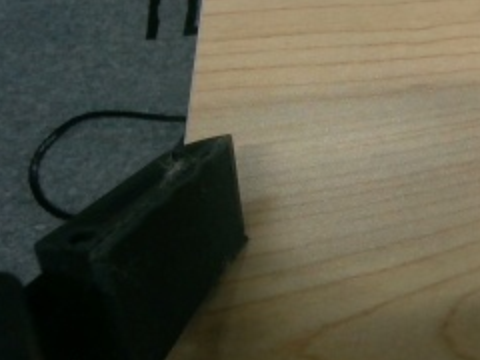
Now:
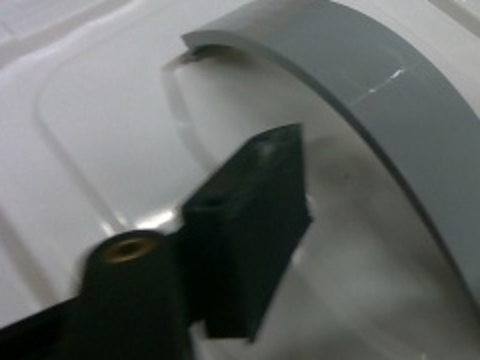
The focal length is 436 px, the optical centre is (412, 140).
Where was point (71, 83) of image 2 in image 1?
out of view
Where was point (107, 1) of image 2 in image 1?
out of view
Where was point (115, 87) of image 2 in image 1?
out of view
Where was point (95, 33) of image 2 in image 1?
out of view
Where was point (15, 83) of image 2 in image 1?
out of view
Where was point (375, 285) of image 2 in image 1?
out of view
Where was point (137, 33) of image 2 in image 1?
out of view
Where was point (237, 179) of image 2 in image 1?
on the gripper
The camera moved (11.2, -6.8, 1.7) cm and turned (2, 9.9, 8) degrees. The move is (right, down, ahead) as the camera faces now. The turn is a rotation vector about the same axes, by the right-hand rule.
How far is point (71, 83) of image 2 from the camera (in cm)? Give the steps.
Same point in image 1: out of view, so can't triangulate
Depth ≈ 13.5 cm
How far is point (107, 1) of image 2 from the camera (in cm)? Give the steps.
Same point in image 1: out of view, so can't triangulate
Depth ≈ 14.6 cm
